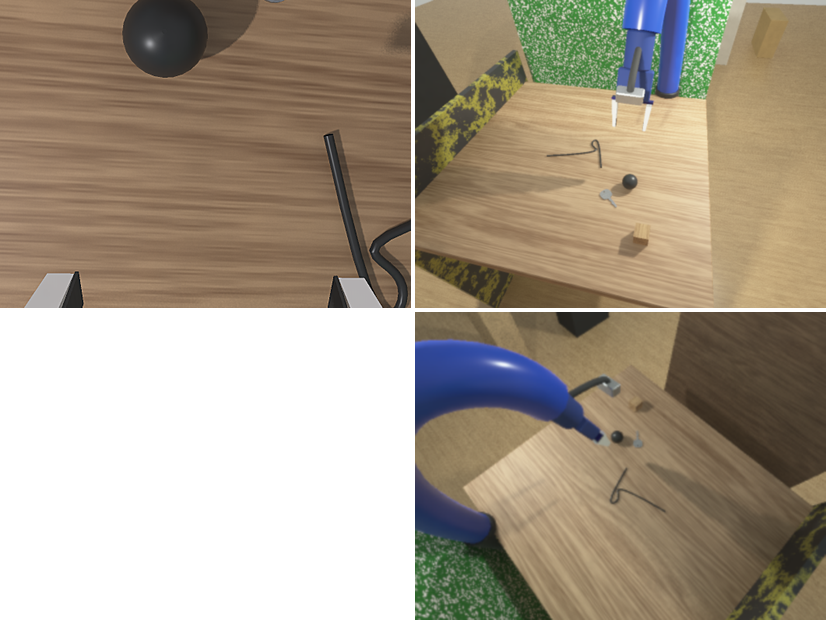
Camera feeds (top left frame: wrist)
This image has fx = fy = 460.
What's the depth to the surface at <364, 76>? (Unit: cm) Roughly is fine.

25 cm

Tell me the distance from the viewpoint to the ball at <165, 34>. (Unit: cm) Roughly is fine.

20 cm

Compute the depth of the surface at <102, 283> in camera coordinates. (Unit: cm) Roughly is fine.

26 cm

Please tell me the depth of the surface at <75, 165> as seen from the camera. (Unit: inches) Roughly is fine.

10 in

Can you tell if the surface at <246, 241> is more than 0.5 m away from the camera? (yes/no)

no

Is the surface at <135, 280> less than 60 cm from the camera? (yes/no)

yes

